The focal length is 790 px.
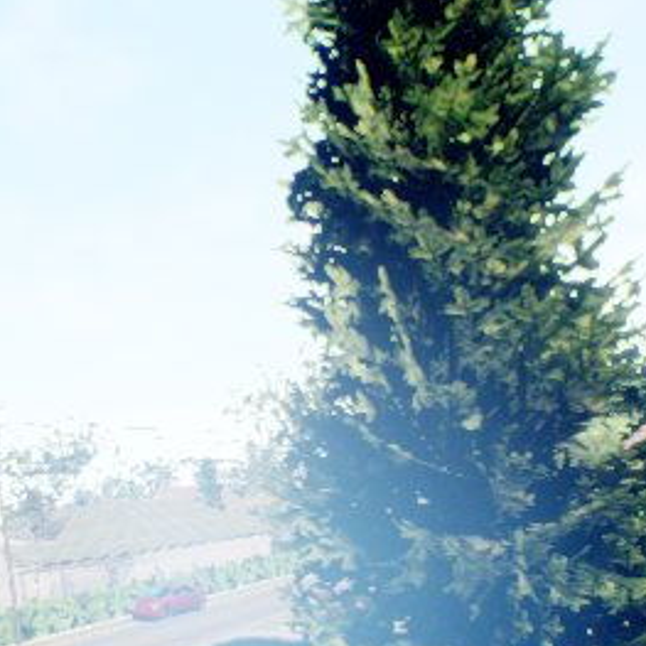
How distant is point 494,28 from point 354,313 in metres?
4.64

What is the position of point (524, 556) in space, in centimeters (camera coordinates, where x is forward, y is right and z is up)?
(1115, 270, -325)

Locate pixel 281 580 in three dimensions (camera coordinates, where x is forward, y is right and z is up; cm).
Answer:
(5306, -275, -1790)

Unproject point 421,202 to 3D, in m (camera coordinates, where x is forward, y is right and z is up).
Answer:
(13.42, 1.36, 1.70)

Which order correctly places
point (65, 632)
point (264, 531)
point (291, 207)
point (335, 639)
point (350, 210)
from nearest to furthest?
point (335, 639)
point (350, 210)
point (291, 207)
point (65, 632)
point (264, 531)

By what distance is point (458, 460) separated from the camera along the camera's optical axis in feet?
41.4

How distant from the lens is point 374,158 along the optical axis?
44.0ft

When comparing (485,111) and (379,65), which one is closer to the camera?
(485,111)

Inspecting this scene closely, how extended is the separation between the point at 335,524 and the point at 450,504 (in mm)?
1820

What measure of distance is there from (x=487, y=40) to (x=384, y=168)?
2411mm

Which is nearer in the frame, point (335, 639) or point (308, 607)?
point (335, 639)

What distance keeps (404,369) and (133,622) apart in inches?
1182

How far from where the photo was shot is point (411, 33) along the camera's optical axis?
517 inches

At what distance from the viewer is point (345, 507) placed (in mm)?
12995

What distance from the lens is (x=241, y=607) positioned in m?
39.0

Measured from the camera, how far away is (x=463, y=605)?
11.6m

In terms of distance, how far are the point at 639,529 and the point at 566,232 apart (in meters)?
4.72

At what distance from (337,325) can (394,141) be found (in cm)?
328

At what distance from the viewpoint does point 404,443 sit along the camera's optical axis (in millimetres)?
13158

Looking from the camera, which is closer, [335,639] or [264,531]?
[335,639]

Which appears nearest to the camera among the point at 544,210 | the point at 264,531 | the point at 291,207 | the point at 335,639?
the point at 335,639

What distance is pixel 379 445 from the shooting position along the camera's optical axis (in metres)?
12.5

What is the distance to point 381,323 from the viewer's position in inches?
535
